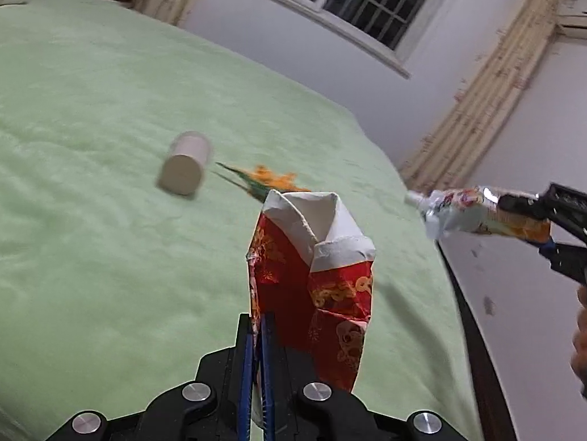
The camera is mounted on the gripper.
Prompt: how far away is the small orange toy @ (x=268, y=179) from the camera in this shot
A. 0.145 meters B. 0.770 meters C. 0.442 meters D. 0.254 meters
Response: C. 0.442 meters

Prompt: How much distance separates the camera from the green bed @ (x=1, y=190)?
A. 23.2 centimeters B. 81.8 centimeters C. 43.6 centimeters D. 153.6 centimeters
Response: A. 23.2 centimeters

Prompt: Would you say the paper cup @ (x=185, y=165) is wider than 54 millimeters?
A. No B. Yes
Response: A. No

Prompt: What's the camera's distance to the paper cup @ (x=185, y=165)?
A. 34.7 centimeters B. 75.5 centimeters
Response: A. 34.7 centimeters

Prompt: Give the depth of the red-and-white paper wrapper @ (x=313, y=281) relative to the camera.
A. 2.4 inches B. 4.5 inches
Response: B. 4.5 inches

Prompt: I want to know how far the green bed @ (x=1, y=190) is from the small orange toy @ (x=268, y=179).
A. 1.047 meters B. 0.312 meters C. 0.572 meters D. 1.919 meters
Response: B. 0.312 meters

